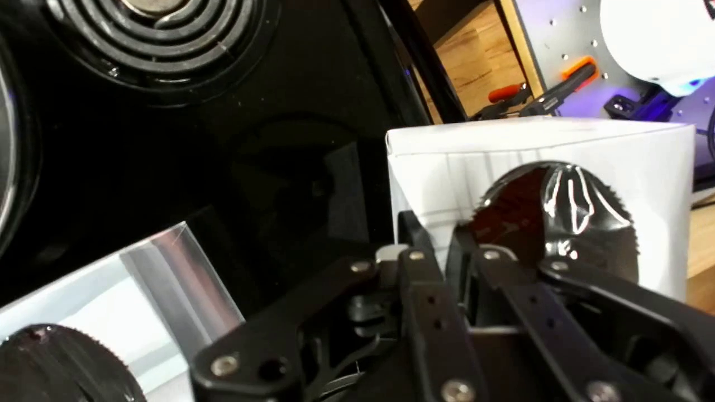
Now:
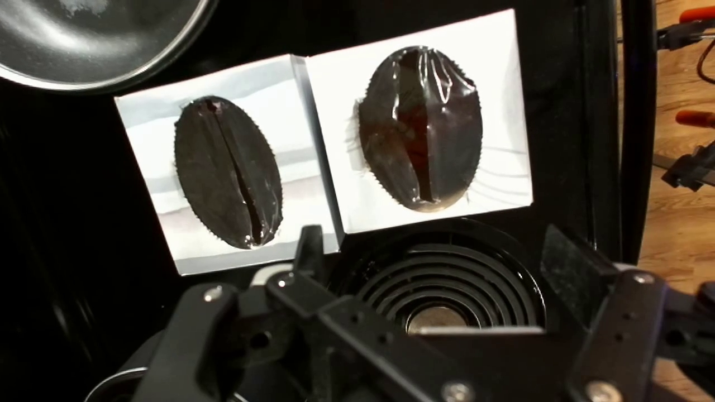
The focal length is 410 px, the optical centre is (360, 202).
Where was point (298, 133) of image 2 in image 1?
[146, 334]
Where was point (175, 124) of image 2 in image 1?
out of view
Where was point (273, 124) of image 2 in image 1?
[114, 334]
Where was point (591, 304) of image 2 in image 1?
on the gripper
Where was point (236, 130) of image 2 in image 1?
[68, 355]
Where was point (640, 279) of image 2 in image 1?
on the gripper
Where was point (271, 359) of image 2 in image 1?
on the gripper
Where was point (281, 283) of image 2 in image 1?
on the gripper
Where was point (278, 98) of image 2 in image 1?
[113, 305]
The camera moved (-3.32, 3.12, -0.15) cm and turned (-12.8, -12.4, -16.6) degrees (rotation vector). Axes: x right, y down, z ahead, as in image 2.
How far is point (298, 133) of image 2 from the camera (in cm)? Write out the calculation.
Match in image 1: (146, 334)
Lens distortion: small
Without the rotation = (146, 334) rotated by (12.8, 12.4, 16.6) degrees = (240, 186)
Parallax in x = 240 - 298 = -58 px
Pixels from centre = 240 - 360 = -120 px
Depth = (focal length * move right - pixels from centre * move ahead) / parallax = (410 * (-3.32) - (-120) * (-0.15)) / (-58) = (-1361.2 - 18) / (-58) = -1379.2 / (-58) = 23.8 cm
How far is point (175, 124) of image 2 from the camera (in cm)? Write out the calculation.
Match in image 1: out of view, so can't triangulate
Depth ≈ 24.3 cm
